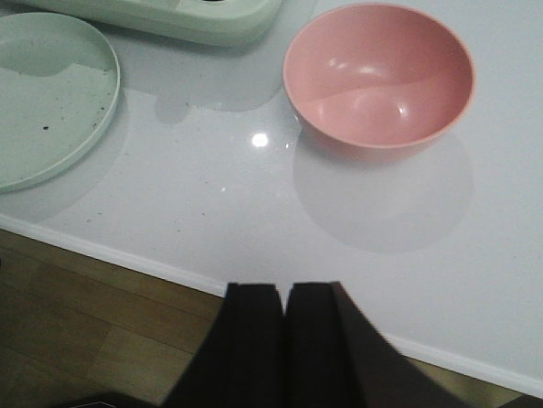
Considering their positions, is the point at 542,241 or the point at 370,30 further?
the point at 370,30

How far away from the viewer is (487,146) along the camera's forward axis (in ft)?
1.16

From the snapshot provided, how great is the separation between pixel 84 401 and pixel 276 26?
959 millimetres

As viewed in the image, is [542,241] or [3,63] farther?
[3,63]

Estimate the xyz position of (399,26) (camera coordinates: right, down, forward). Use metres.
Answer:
(0.099, -0.138, 0.348)

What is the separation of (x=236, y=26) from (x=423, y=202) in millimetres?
200

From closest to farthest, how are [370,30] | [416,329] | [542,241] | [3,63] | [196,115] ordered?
[416,329] → [542,241] → [370,30] → [196,115] → [3,63]

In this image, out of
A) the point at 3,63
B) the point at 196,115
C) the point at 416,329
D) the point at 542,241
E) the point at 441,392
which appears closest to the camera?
the point at 441,392

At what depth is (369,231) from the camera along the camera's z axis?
1.073ft

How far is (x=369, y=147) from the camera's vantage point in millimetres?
287

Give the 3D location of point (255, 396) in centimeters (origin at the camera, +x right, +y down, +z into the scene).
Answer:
(-0.2, 3.0, 7.2)

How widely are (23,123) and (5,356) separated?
93.4 centimetres

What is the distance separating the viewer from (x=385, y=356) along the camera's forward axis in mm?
79

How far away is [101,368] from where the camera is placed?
41.95 inches

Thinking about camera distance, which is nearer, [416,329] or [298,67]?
[416,329]

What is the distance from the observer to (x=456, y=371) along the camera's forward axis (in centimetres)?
28.9

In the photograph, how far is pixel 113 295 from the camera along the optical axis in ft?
3.72

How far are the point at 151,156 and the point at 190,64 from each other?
0.10 m

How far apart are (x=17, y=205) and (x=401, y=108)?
1.003ft

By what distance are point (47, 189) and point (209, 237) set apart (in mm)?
135

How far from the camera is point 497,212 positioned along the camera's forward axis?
1.079 feet

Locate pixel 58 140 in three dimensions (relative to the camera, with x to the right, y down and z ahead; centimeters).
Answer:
(-17.2, -5.1, 36.8)

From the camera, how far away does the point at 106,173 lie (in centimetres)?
35.8
